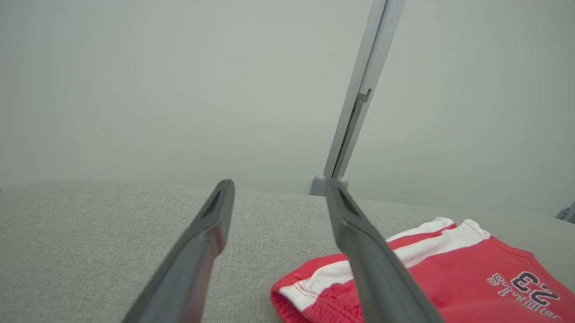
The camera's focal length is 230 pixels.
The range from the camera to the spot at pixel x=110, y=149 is 60.1 centimeters.
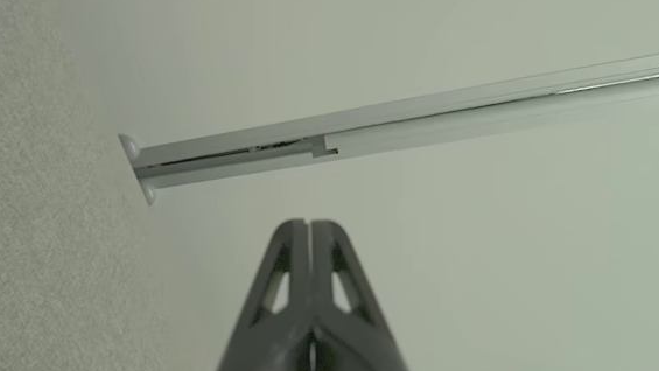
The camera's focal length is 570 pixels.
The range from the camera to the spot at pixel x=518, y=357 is 101.0 centimeters.
